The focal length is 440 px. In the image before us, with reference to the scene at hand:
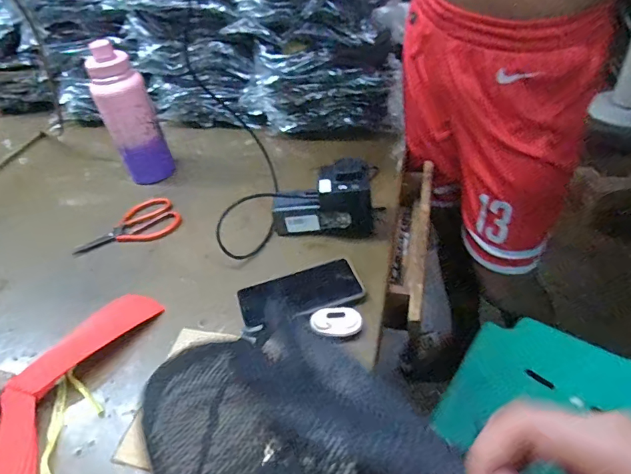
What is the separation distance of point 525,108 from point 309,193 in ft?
1.103

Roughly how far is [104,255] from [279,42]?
0.467m

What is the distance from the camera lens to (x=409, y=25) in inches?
28.21

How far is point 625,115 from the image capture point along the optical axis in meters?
1.683

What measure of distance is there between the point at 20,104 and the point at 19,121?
51 mm

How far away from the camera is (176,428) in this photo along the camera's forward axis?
0.448 meters

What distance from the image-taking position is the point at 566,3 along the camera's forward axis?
21.14 inches

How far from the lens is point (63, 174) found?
897 millimetres

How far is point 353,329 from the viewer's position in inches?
21.08

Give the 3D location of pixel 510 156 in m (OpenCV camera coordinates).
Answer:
(0.305, -0.126, 0.680)

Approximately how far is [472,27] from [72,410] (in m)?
0.709

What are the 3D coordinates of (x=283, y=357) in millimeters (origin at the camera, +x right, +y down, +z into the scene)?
(-39, 146, 530)

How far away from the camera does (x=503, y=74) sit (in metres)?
0.609

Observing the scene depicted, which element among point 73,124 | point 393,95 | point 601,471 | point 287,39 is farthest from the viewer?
point 73,124

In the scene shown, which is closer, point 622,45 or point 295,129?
point 295,129

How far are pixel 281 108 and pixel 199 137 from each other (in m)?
0.214

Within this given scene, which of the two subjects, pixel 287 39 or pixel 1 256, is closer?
pixel 1 256

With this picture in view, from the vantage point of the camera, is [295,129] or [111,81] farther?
[295,129]

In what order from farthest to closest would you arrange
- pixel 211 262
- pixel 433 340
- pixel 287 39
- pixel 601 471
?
pixel 433 340 > pixel 287 39 > pixel 211 262 > pixel 601 471

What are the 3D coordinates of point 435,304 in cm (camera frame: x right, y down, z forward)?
(36.7, 20.5, 133.3)

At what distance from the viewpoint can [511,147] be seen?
67.2cm

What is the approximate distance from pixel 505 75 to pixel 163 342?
0.597 m

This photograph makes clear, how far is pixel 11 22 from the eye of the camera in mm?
905
